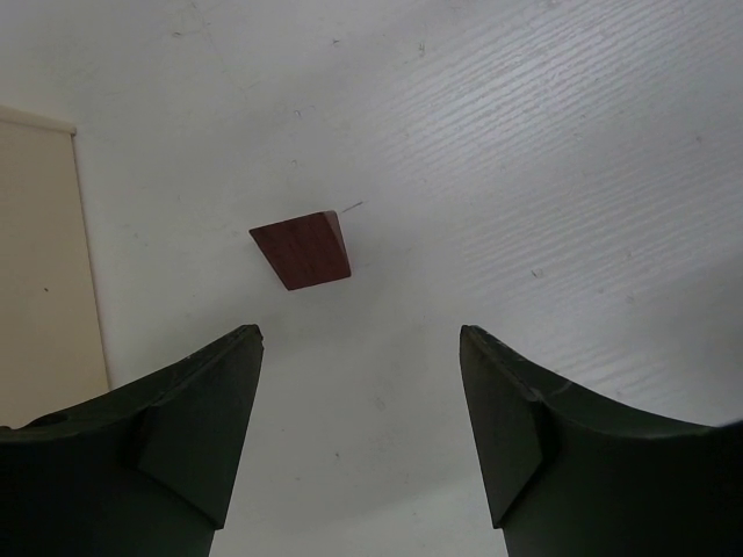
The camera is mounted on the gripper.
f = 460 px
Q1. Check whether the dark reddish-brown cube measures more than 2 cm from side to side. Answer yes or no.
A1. yes

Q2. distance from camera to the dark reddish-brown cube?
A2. 18.0 cm

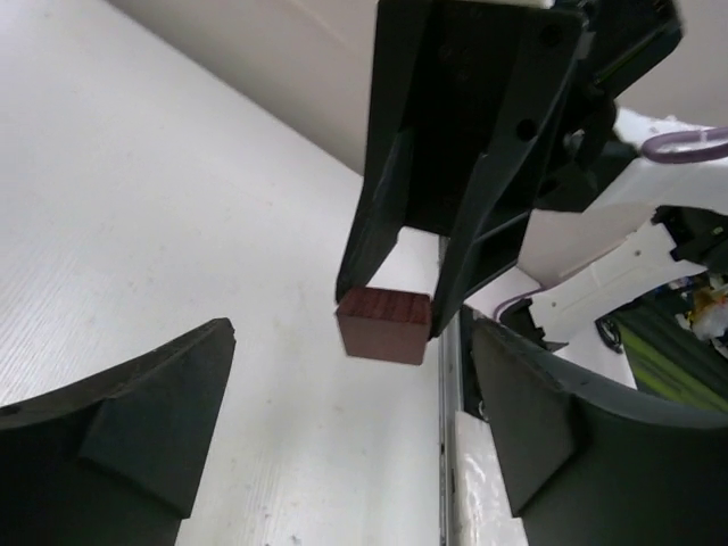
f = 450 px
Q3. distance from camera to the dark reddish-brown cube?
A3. 13.8 cm

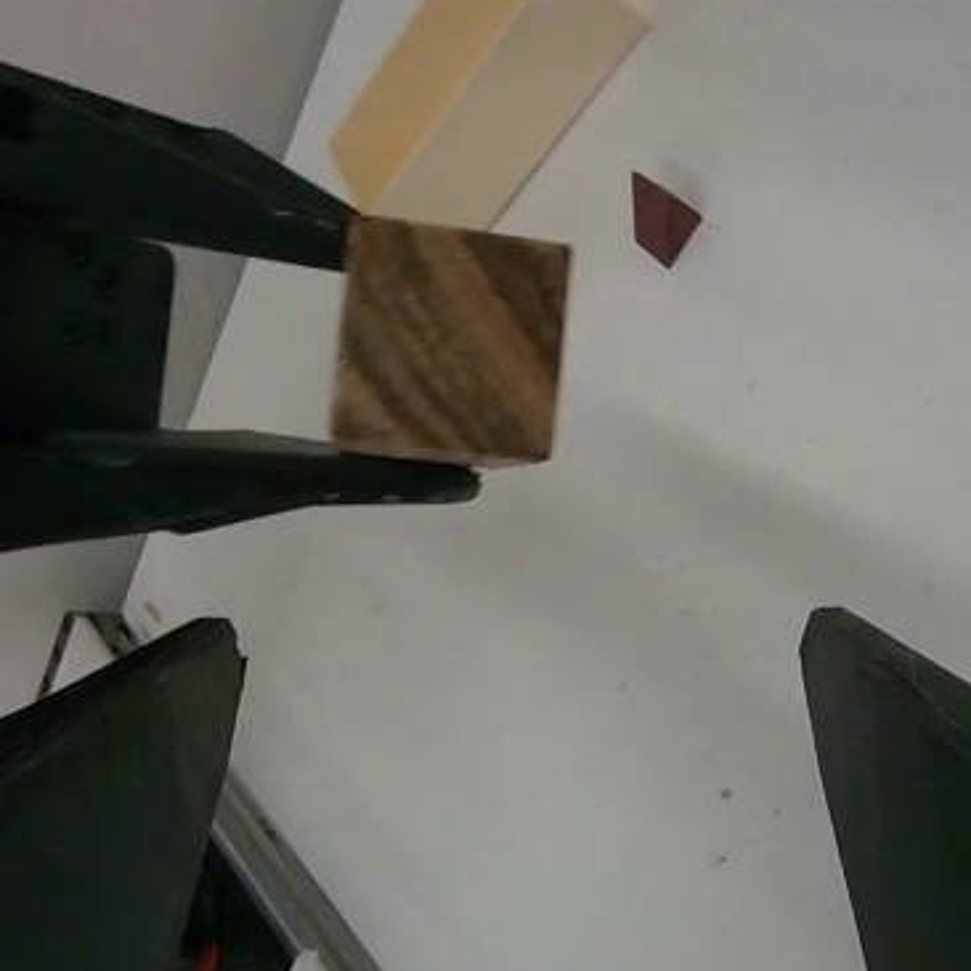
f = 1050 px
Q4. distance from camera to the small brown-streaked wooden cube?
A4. 14.1 cm

